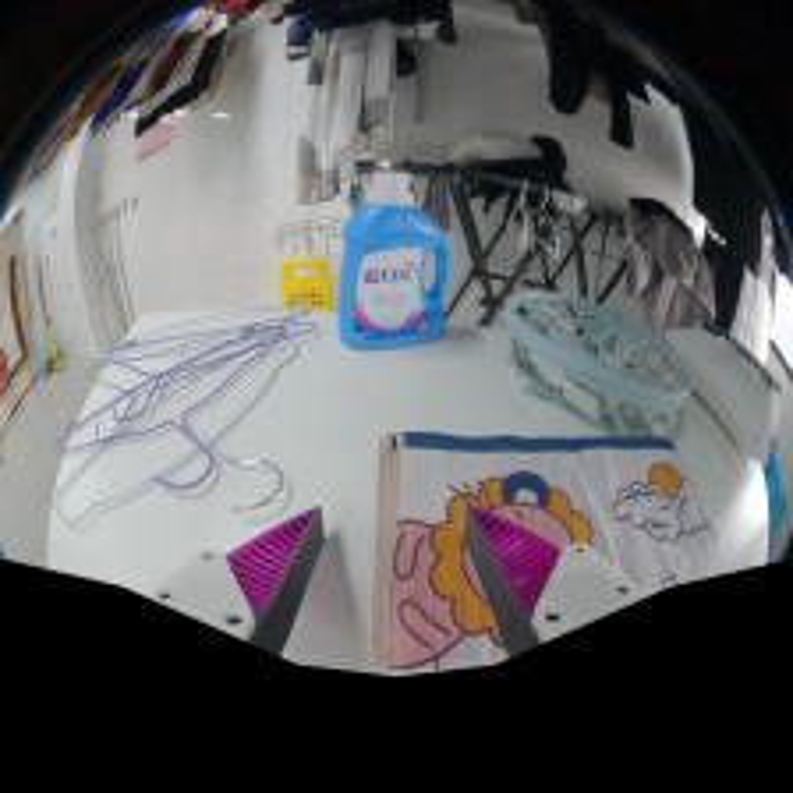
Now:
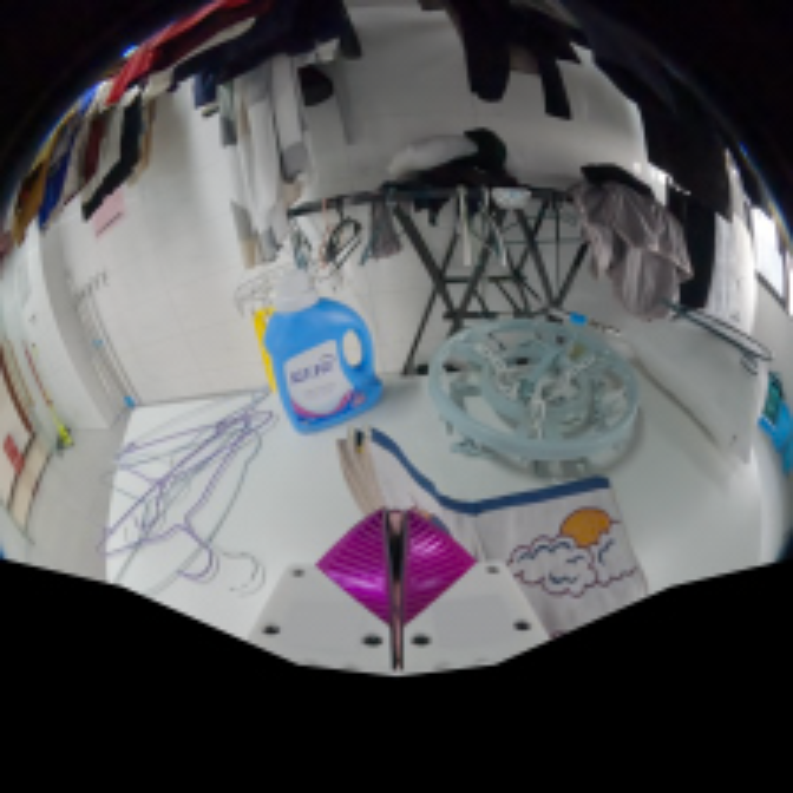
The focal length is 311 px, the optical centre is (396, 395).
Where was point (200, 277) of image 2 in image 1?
[233, 219]
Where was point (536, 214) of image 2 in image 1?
[583, 226]
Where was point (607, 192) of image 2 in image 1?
[653, 222]
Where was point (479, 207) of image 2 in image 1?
[539, 202]
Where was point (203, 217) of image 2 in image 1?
[253, 160]
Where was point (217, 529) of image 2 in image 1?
[226, 432]
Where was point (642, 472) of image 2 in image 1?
[689, 450]
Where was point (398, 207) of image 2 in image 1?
[461, 183]
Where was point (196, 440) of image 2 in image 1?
[214, 341]
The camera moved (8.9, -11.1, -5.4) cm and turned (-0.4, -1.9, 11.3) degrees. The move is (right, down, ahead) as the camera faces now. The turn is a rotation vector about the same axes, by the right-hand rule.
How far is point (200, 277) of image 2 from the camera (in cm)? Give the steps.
Match in image 1: (233, 219)
Lens distortion: too large to triangulate
Depth ≈ 134.3 cm
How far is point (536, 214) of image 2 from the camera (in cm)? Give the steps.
Match in image 1: (583, 226)
Lens distortion: too large to triangulate
Depth ≈ 114.8 cm
